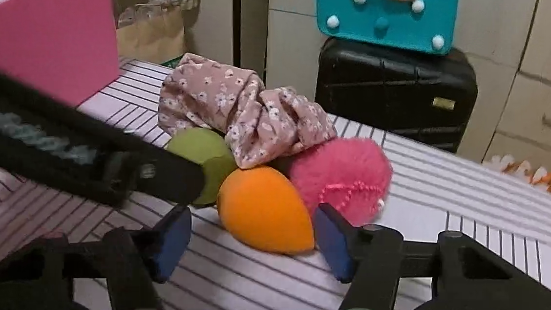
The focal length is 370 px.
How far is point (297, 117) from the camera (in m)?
0.174
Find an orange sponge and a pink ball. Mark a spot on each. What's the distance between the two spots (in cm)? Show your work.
Orange sponge: at (263, 207), depth ≈ 16.2 cm
Pink ball: at (341, 174), depth ≈ 17.5 cm
Gap in the image plane ≈ 4.1 cm
Depth gap = 17.5 - 16.2 = 1.3 cm
Distance = √(gap in the image plane² + depth gap²) = √(4.1² + 1.3²) = 4.3 cm
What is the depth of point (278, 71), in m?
1.042
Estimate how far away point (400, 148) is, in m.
0.248
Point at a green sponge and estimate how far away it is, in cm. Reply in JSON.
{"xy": [208, 154], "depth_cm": 18.6}
